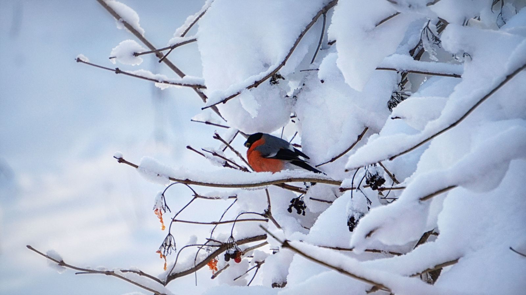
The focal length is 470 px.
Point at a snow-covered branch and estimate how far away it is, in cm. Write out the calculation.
Position in the image: (111, 273)
Opposite edges: (26, 246), (170, 292)
Size in the image = √((170 − 26)² + (292 − 246)²) = 151 px
Real size ≈ 26.6 cm
Depth = focal length × real size / size in the image = 470 × 26.6 / 151 = 82.8 cm
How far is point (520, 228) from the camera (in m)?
0.51
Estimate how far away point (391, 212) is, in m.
0.48
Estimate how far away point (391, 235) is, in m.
0.50
